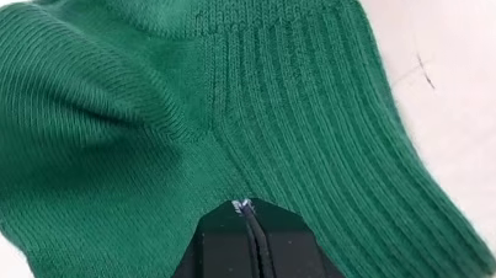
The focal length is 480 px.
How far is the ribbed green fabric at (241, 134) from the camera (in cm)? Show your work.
Physical size ≈ 9.3 cm
Opposite edges: (12, 240), (383, 70)
Size in the image = sqrt((383 - 12)^2 + (240 - 70)^2) = 408 px
Depth = focal length * physical size / size in the image = 480 * 9.3 / 408 = 10.9 cm
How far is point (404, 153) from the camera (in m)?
0.10
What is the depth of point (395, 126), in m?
0.10
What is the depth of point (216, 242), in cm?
7.4
